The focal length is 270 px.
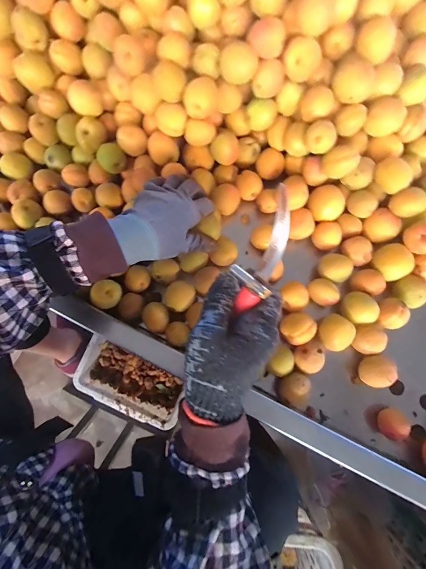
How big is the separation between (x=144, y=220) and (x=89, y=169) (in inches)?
7.84

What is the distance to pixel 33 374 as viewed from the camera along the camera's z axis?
0.804 metres

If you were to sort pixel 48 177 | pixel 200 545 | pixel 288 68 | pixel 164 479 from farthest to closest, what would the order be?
pixel 48 177 → pixel 288 68 → pixel 164 479 → pixel 200 545

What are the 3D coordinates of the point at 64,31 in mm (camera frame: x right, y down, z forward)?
(-207, -352, 379)

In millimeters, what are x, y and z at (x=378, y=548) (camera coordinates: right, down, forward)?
(269, 428, 442)

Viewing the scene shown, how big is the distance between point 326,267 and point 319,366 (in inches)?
5.02

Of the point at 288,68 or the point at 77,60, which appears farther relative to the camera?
the point at 77,60

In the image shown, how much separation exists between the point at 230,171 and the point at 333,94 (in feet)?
0.508

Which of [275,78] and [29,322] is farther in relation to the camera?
[275,78]

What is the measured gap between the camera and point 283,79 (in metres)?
0.343

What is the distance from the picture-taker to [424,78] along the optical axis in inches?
12.92

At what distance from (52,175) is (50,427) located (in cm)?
38.5

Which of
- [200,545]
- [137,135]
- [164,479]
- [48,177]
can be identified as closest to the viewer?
[200,545]

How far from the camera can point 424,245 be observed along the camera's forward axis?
1.111 feet

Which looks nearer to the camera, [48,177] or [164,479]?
[164,479]

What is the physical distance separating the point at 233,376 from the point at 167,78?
0.353 meters

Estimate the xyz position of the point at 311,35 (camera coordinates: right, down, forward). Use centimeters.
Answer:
(11.2, -28.2, 30.8)

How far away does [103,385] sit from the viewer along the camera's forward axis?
0.719 metres

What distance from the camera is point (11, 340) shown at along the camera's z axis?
243 millimetres

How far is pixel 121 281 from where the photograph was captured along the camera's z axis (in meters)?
0.371

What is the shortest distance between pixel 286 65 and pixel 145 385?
697 mm

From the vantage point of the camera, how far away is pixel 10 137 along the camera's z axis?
433 mm

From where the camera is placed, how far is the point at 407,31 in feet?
1.152
